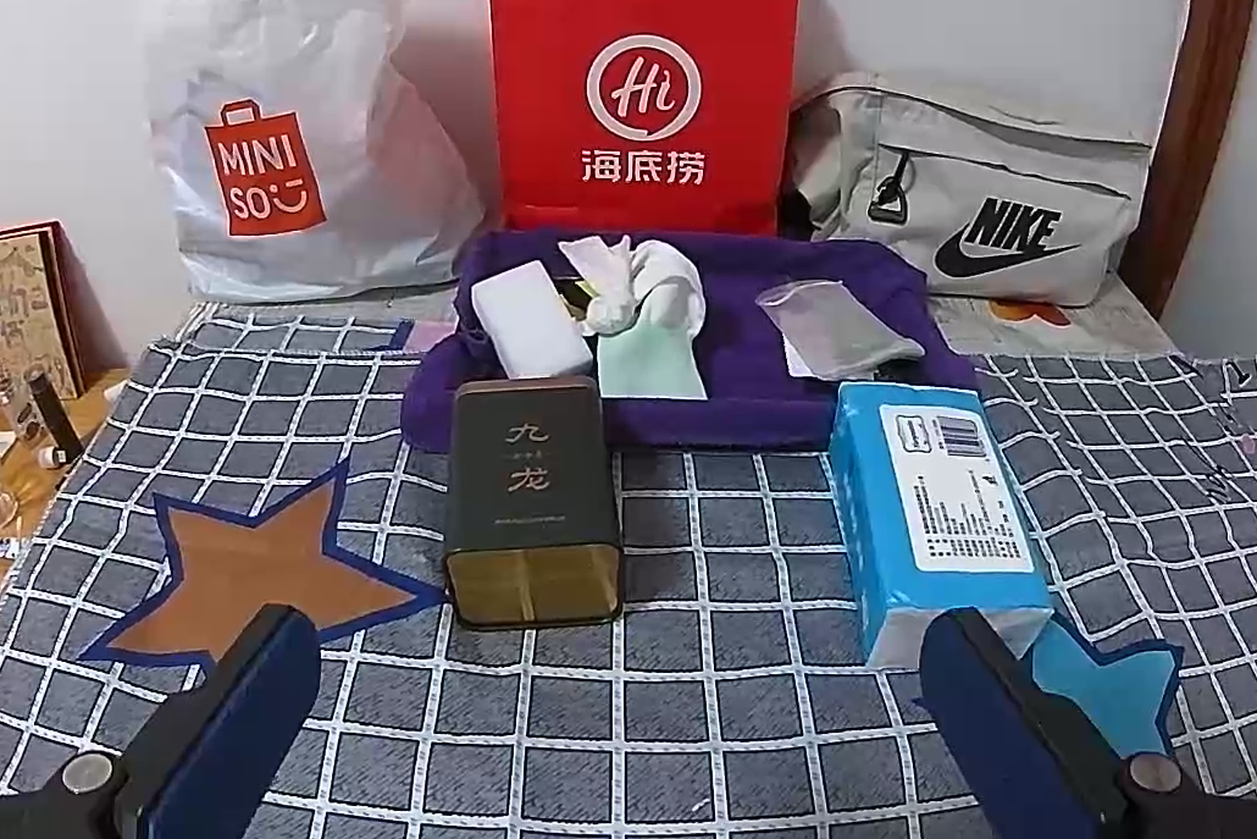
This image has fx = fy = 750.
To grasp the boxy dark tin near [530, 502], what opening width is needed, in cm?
8

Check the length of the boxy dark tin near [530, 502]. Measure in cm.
13

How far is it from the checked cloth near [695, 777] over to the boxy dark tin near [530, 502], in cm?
14

